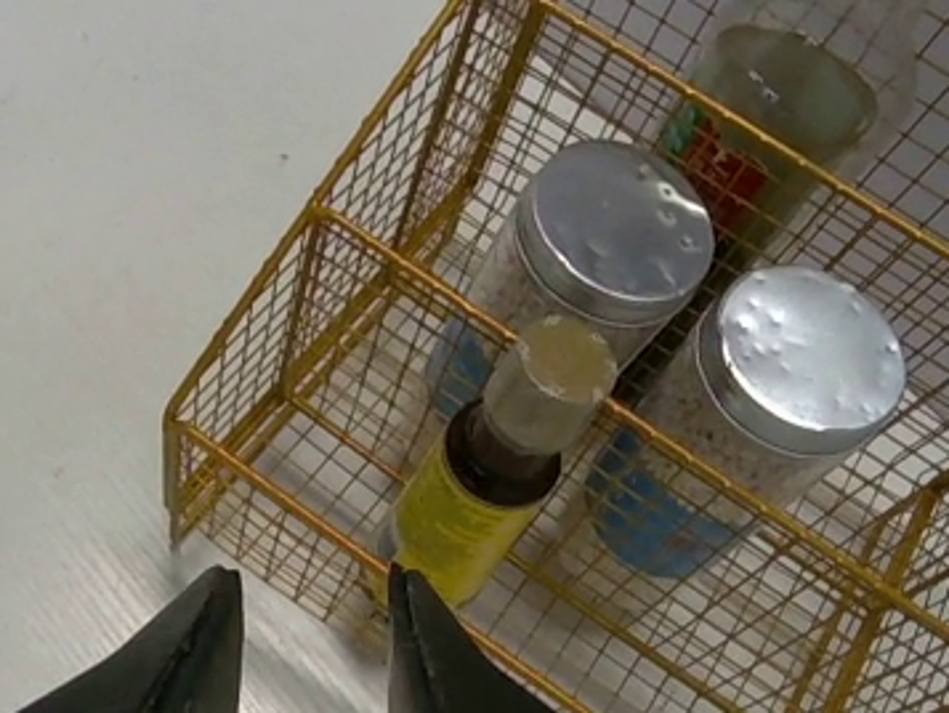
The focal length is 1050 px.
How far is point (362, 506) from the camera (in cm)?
44.9
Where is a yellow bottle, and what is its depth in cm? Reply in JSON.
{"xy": [490, 474], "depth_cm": 30.1}
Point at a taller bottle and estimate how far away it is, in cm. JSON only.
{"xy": [809, 51], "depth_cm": 29.9}
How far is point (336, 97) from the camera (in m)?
0.549
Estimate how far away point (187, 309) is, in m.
0.480
